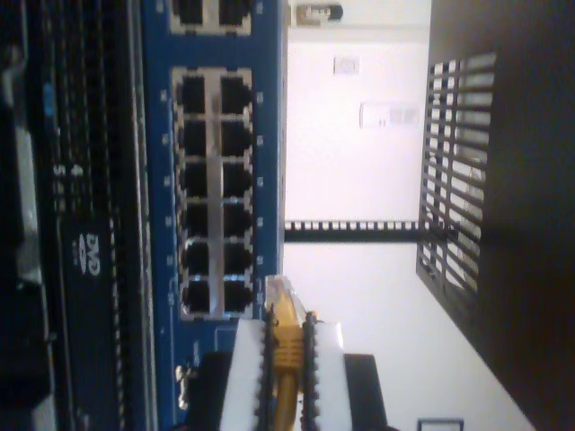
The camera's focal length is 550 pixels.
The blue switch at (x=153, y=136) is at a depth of 7.1 inches.
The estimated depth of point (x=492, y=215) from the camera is 15.7 inches.
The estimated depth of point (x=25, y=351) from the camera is 7.2 inches.
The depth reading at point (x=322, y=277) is 155.0 inches.
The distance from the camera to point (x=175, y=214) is 7.3 inches.
